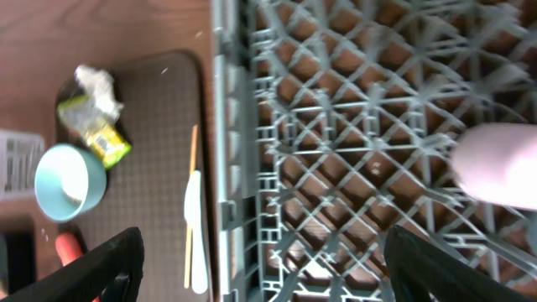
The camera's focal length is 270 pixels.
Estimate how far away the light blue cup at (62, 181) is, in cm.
46.0
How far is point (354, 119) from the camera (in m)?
0.327
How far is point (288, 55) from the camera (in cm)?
36.9
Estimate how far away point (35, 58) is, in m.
0.541
